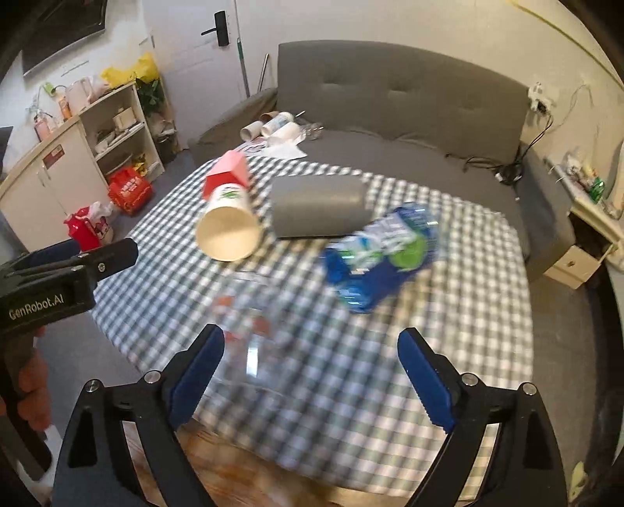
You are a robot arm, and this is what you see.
Suppose the blue bottle seen at column 380, row 257 and the pink cup seen at column 228, row 172 traded spots. Would the blue bottle seen at column 380, row 257 then be nearer the camera than the pink cup seen at column 228, row 172?
A) yes B) no
Answer:
B
Which fits the blank to make this true, closer to or farther from: 'the blue bottle seen at column 380, row 257 is ___ the camera than the pink cup seen at column 228, row 172'?
A) closer to B) farther from
Answer:
A
